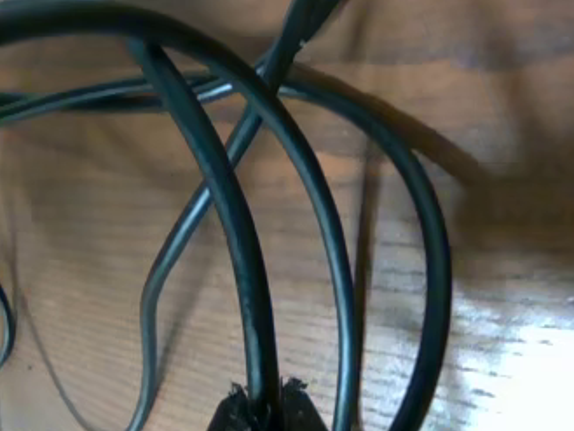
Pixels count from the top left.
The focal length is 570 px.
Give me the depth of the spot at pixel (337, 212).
4.9 inches
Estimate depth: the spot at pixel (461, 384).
4.8 inches
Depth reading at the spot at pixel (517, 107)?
4.2 inches
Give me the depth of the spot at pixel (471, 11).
4.3 inches
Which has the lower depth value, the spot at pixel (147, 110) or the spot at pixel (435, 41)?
The spot at pixel (435, 41)
